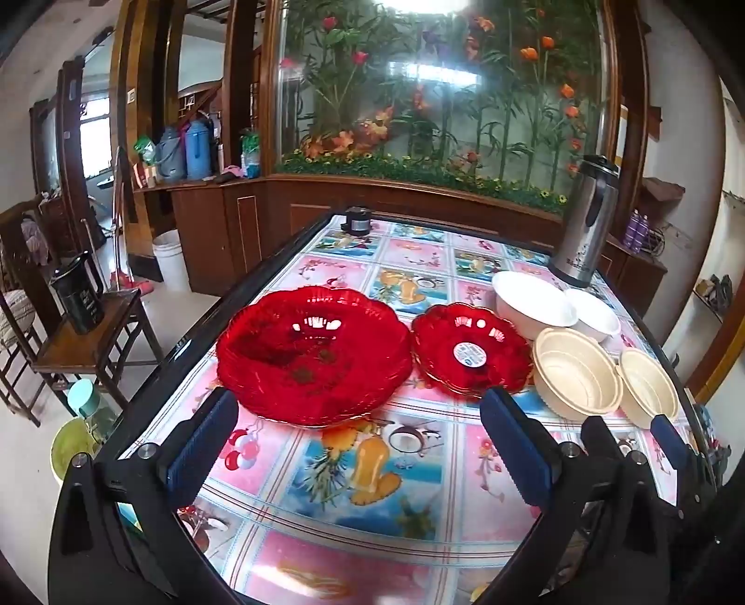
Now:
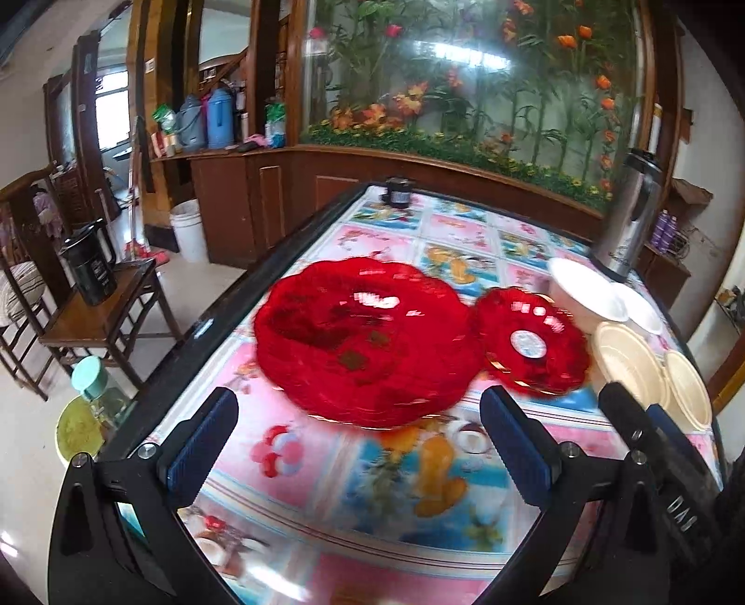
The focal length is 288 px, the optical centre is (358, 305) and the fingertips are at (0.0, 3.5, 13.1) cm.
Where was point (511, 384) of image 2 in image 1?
[448, 391]
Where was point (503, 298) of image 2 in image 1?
[446, 314]
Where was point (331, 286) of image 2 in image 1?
[286, 313]
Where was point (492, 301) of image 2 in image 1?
[433, 318]
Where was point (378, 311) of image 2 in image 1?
[328, 332]
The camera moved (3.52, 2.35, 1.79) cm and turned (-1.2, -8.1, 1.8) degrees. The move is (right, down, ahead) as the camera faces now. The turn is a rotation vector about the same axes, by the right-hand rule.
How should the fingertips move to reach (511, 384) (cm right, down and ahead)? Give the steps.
In image 1: (448, 391)
Lens distortion: too large to triangulate
Depth ~ 25.2 cm
Right of the camera ~ 15.4 cm
Down from the camera ~ 7.9 cm
From the fingertips = (right, down, depth) - fingertips = (15.4, 7.9, 25.2) - (0.0, 3.5, 13.1) = (15.4, 4.4, 12.1) cm
Between the fingers? no
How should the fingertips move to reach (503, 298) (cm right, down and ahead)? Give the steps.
In image 1: (446, 314)
Lens distortion: too large to triangulate
Depth ~ 32.0 cm
Right of the camera ~ 17.8 cm
Down from the camera ~ -0.9 cm
From the fingertips = (right, down, depth) - fingertips = (17.8, -0.9, 32.0) - (0.0, 3.5, 13.1) = (17.8, -4.4, 18.9) cm
Between the fingers? no
